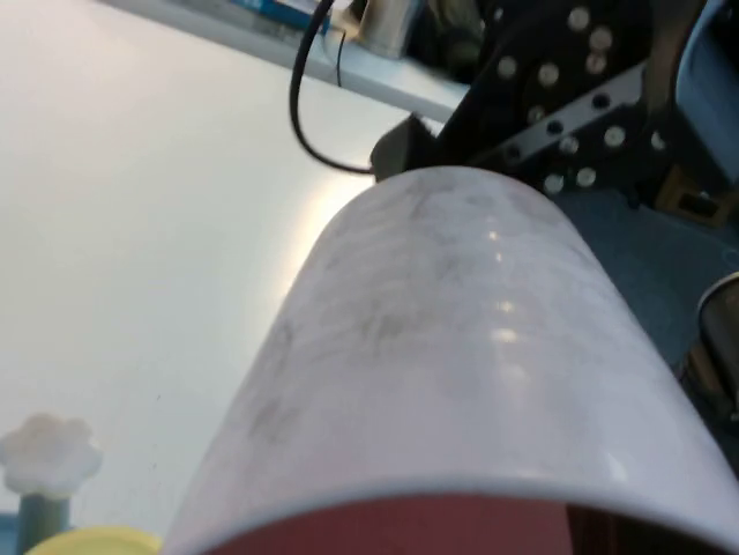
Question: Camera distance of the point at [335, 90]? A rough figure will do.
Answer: 40 in.

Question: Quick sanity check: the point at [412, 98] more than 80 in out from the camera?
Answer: Nope.

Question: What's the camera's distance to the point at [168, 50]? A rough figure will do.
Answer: 36 in.

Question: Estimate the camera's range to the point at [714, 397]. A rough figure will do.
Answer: 18 in.

